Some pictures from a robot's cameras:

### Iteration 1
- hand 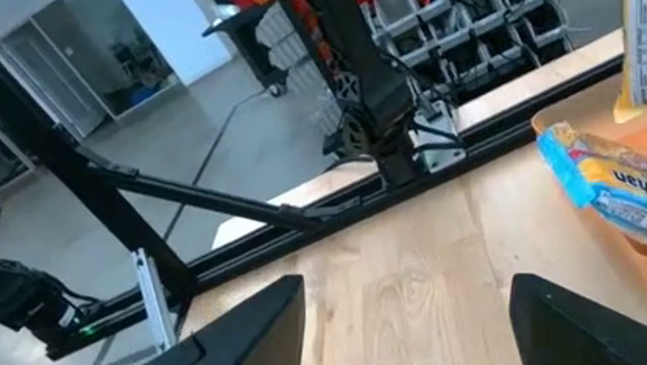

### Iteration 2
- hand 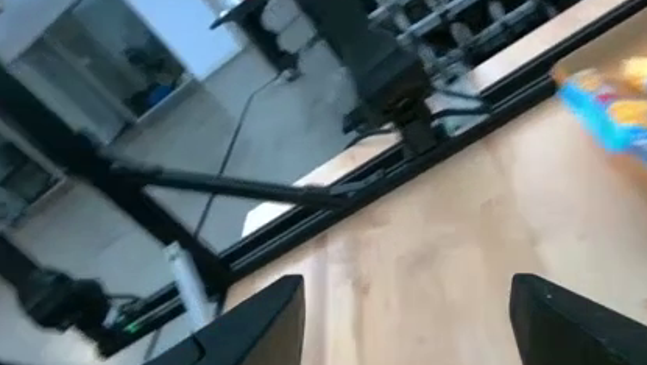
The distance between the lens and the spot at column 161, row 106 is 5.86 m.
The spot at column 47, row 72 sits 5.45 m from the camera.
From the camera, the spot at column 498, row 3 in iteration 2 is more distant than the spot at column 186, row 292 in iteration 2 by 1.37 m.
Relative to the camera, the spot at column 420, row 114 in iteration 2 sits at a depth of 0.63 m.
